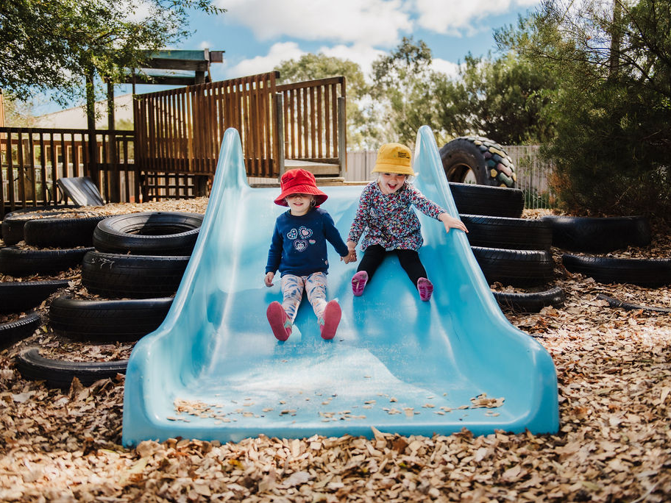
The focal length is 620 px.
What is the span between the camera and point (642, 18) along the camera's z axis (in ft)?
21.4

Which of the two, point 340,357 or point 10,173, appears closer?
point 340,357

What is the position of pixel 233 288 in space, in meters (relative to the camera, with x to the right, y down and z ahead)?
(-0.73, 0.26, 4.40)

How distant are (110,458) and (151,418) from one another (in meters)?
0.23

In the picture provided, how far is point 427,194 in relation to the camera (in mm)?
5412

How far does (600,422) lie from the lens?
292 cm

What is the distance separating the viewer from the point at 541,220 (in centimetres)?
574

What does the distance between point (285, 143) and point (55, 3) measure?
149 inches

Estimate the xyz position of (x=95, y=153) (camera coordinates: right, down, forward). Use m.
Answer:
(-5.10, -2.09, 13.18)

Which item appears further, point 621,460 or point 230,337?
point 230,337

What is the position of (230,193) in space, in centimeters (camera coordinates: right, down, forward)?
(-94, -53, 557)

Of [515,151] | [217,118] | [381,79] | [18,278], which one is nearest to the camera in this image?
[18,278]

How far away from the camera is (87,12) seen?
29.5 ft

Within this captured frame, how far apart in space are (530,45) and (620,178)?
1.91 metres

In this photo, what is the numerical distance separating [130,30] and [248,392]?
27.9 feet

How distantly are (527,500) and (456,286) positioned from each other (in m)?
1.95

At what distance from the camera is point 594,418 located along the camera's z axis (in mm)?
2972

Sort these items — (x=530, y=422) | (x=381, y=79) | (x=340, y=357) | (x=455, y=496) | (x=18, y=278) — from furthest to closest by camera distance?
(x=381, y=79) → (x=18, y=278) → (x=340, y=357) → (x=530, y=422) → (x=455, y=496)

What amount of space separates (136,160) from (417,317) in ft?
37.0

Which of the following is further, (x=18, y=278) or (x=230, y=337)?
(x=18, y=278)

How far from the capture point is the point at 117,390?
3.57 m

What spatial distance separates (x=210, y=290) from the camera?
4144 mm

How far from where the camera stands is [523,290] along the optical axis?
510 cm
